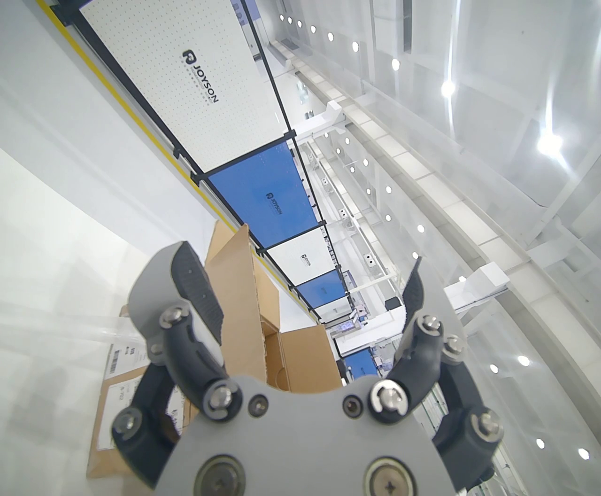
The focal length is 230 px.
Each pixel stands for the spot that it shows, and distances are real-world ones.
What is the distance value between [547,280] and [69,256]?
970.0 cm

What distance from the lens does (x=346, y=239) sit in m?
10.333

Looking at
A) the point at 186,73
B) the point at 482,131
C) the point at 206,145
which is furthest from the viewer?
the point at 482,131

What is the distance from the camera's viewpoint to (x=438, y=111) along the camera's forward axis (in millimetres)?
7714

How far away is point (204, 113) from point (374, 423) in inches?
97.13

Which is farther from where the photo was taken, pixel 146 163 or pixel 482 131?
pixel 482 131

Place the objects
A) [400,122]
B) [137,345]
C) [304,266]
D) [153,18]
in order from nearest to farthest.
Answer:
1. [137,345]
2. [153,18]
3. [304,266]
4. [400,122]

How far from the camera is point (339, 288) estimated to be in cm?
527.5

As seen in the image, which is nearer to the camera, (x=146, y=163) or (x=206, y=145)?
(x=146, y=163)

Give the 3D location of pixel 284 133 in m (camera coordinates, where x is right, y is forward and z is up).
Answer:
(-0.225, 2.296, 1.185)

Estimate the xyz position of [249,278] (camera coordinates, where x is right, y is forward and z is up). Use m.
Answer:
(-0.069, 0.272, -0.037)

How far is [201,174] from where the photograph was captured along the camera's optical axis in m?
2.381

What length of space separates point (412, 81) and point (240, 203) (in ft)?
30.084

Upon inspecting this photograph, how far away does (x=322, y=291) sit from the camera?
5.164 meters

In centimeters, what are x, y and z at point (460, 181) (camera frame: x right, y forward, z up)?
(559.8, 794.9, 241.6)

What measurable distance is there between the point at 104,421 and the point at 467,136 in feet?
31.896

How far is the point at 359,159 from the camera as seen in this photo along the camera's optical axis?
1101.0 cm

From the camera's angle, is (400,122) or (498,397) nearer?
(498,397)

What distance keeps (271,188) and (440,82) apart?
8.232 m

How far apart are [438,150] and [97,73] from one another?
31.602 feet

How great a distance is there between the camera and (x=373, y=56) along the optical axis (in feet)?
28.594

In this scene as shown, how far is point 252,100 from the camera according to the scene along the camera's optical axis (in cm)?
199.0

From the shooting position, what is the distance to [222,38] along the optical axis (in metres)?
1.603
